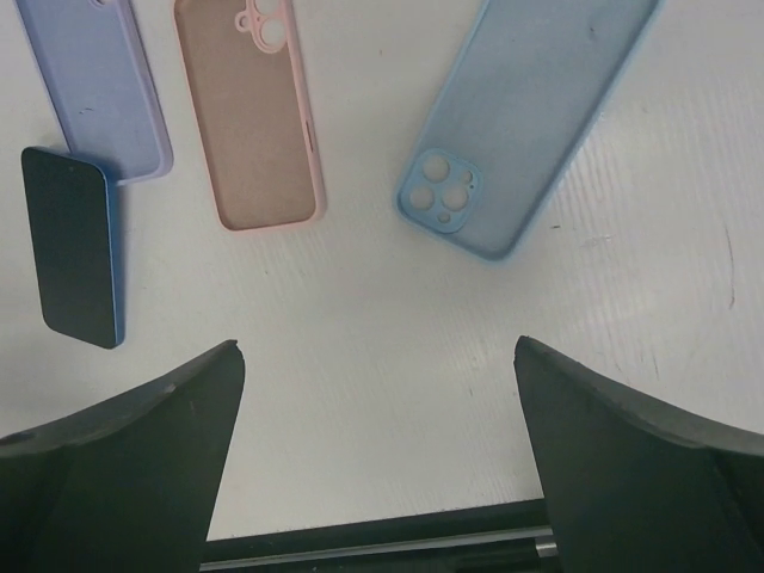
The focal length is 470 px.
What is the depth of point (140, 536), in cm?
8.6
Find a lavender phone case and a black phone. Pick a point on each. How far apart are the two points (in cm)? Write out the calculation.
Lavender phone case: pixel (86, 41), depth ~ 30.7 cm
Black phone: pixel (73, 209), depth ~ 32.7 cm
Gap in the image plane ~ 11.1 cm
Depth gap = 32.7 - 30.7 = 2.0 cm
Straight-line distance = sqrt(gap in the image plane**2 + depth gap**2) = sqrt(11.1**2 + 2.0**2) = 11.3 cm
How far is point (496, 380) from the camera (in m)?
0.310
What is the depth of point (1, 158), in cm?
34.7
